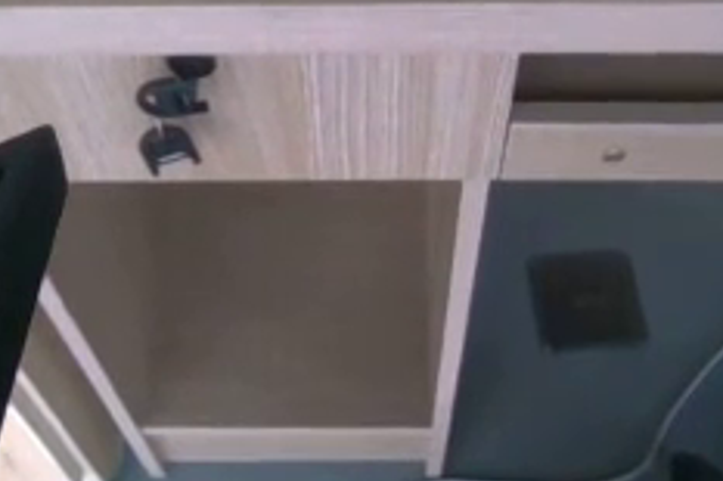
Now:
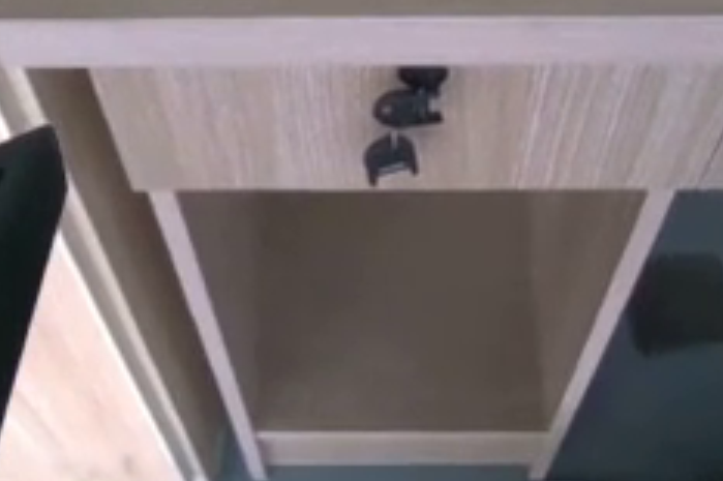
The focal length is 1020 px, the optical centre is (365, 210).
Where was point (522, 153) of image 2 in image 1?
[313, 144]
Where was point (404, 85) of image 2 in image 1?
[171, 74]
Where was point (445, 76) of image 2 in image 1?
[213, 65]
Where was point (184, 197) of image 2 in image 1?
hidden
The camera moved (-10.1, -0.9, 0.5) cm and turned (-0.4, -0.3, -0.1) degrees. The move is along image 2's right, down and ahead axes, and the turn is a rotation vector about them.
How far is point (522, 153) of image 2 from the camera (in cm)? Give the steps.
Same point in image 1: (313, 144)
Lens distortion: small
Without the rotation = (313, 144) rotated by (0.4, 0.3, 0.1) degrees = (318, 137)
Shift in x = 318 - 522 = -204 px
Pixels from centre = 318 - 365 = -47 px
Depth = (focal length × move right - pixels from centre × move ahead) / shift = (1020 × (-10.1) - (-47) × 0.5) / (-204) = (-10302 - (-23.5)) / (-204) = -10278.5 / (-204) = 50.4 cm
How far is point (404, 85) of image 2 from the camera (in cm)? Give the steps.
Same point in image 1: (171, 74)
Lens distortion: small
Without the rotation = (171, 74) rotated by (0.4, 0.3, 0.1) degrees = (177, 67)
Shift in x = 177 - 404 = -227 px
Pixels from centre = 177 - 365 = -188 px
Depth = (focal length × move right - pixels from centre × move ahead) / shift = (1020 × (-10.1) - (-188) × 0.5) / (-227) = (-10302 - (-94)) / (-227) = -10208 / (-227) = 45.0 cm
